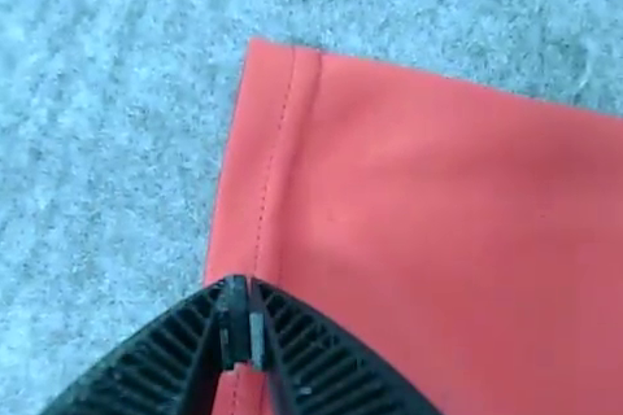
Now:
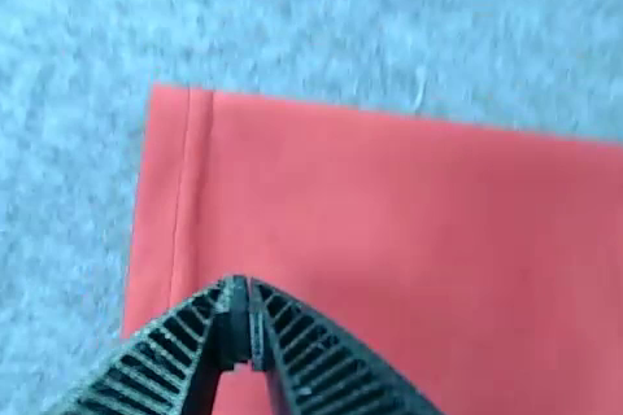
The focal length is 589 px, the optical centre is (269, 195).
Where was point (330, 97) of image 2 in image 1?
[472, 68]
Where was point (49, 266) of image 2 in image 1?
[134, 246]
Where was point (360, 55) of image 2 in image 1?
[517, 14]
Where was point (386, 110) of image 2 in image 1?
[540, 90]
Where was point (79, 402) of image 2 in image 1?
on the gripper
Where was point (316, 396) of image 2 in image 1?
on the gripper
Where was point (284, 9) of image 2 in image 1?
out of view
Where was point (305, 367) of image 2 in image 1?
on the gripper
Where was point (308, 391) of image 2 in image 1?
on the gripper
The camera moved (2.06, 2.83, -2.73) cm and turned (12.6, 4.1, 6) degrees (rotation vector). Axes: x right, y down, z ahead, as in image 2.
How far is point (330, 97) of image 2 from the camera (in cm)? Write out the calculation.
In image 1: (472, 68)
Lens distortion: small
Corrected for the turn = (472, 68) rotated by (-12.6, -4.1, -6) degrees = (414, 183)
Parallax in y = 183 − 97 = 86 px
Pixels from centre = 183 − 195 = -12 px
Depth = (focal length × move down − pixels from centre × move ahead) ÷ parallax = (589 × 2.83 − (-12) × (-2.73)) ÷ 86 = (1666.87 − 32.76) ÷ 86 = 1634.11 ÷ 86 = 19.0 cm
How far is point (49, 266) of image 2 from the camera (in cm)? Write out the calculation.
In image 1: (134, 246)
Lens distortion: small
Corrected for the turn = (134, 246) rotated by (-12.6, -4.1, -6) degrees = (95, 401)
Parallax in y = 401 − 266 = 135 px
Pixels from centre = 401 − 195 = 206 px
Depth = (focal length × move down − pixels from centre × move ahead) ÷ parallax = (589 × 2.83 − 206 × (-2.73)) ÷ 135 = (1666.87 − (-562.38)) ÷ 135 = 2229.25 ÷ 135 = 16.5 cm
